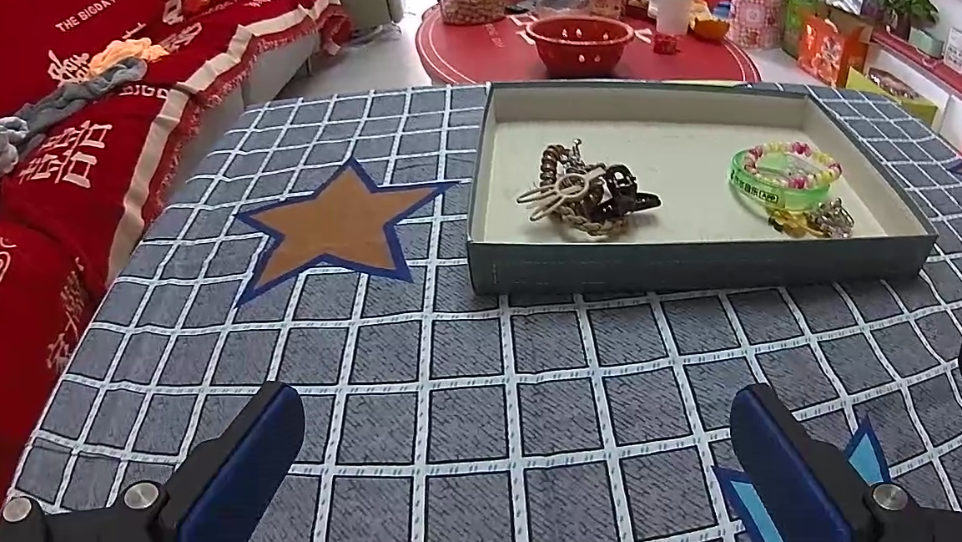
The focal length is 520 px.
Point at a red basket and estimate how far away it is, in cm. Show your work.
Location: (577, 45)
Opposite edges: (536, 45), (625, 45)
Size in the image = 625 − 536 = 89 px
True size ≈ 14.2 cm
Depth = focal length × true size / size in the image = 520 × 14.2 / 89 = 83.0 cm
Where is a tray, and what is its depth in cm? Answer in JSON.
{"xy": [531, 117], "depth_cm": 42.8}
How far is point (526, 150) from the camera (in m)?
0.39
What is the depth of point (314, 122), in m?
0.46
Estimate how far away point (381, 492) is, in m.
0.18
